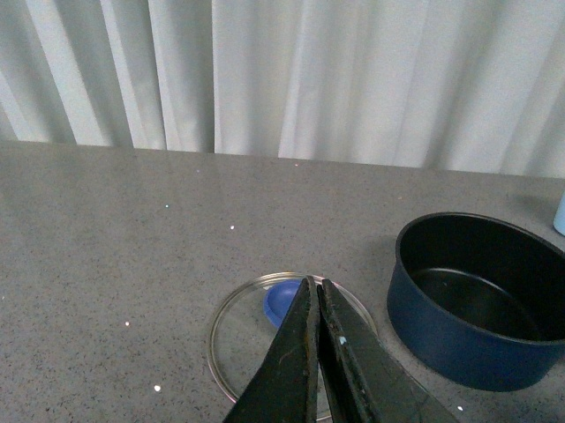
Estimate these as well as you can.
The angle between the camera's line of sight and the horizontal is 33°.
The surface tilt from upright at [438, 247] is 0°.
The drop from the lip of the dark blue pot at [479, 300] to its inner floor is 8.1 centimetres.
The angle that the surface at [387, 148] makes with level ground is 85°.
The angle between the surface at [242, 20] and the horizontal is 86°.
